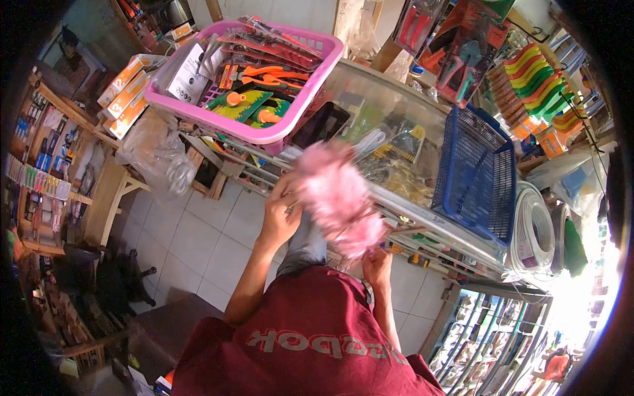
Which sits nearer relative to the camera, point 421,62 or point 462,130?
point 421,62

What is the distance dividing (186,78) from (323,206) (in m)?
0.441

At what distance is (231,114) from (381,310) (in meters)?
0.543

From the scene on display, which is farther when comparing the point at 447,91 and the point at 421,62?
the point at 421,62

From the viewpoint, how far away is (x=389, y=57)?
488 mm

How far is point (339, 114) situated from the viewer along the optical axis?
1.852 ft

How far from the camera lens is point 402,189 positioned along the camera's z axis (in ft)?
1.889

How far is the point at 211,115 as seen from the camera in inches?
11.47

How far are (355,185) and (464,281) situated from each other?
56.62 inches

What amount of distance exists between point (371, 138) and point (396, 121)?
32.7 cm

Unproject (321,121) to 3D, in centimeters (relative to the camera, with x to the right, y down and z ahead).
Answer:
(1.9, -20.8, 52.3)

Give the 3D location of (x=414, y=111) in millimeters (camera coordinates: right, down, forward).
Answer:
(440, -385, 762)

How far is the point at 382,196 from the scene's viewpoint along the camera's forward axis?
0.411 metres

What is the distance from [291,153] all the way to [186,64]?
350mm

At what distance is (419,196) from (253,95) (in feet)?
1.782

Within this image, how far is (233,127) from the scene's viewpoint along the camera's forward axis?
29.0 centimetres

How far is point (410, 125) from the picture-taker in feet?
1.995

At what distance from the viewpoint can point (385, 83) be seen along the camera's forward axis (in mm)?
501

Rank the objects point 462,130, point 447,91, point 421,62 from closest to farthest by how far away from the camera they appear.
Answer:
1. point 447,91
2. point 421,62
3. point 462,130

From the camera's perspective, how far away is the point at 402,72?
1.981 ft

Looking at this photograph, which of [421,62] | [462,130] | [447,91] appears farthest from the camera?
[462,130]

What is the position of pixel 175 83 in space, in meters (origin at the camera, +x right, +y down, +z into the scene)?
(-0.318, -0.264, 0.324)
